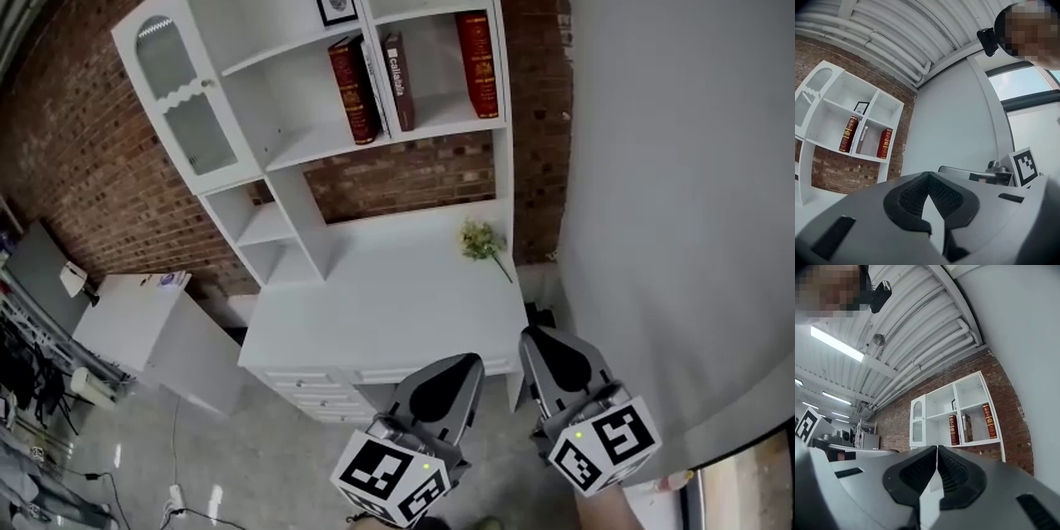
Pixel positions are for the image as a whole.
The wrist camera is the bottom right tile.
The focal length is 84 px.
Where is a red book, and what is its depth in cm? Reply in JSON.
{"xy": [952, 430], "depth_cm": 73.6}
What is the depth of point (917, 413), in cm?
107.7
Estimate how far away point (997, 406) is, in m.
0.827
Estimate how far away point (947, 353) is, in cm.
115.9
